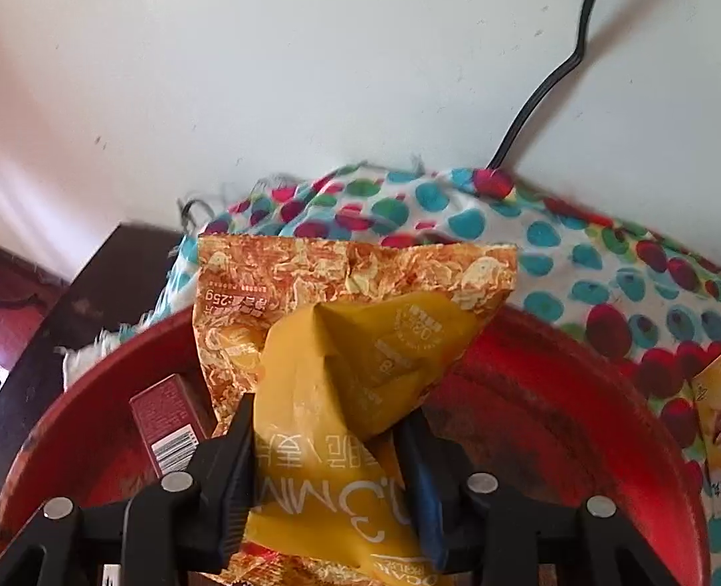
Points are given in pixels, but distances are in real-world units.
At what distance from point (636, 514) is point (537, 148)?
0.226 meters

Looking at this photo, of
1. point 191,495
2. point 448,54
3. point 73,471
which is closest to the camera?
point 191,495

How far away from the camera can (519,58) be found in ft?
0.661

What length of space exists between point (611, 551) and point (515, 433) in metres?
0.128

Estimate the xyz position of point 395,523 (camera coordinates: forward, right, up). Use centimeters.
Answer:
(7.7, 0.8, -4.9)

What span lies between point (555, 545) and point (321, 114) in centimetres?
29.9

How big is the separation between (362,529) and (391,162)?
0.271 metres

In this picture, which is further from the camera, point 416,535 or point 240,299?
point 240,299

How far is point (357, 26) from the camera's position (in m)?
0.221

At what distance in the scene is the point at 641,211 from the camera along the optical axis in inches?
9.47

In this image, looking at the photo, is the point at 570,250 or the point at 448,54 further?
the point at 570,250

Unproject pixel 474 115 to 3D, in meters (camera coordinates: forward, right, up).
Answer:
(0.245, 0.077, 0.117)

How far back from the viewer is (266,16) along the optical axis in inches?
9.07

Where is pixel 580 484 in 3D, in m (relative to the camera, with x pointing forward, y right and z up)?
(0.157, 0.105, -0.089)

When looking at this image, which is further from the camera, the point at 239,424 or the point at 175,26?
the point at 175,26

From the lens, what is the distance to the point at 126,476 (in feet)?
0.551

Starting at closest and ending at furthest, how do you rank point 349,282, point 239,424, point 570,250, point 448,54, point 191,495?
point 191,495, point 239,424, point 349,282, point 448,54, point 570,250

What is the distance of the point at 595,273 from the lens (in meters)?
0.229

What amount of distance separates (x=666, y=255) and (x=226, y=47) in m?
0.361

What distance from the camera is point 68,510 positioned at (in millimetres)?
57

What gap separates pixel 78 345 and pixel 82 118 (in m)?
0.276

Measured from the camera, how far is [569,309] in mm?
214

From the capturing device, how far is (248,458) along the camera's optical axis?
8.5 cm
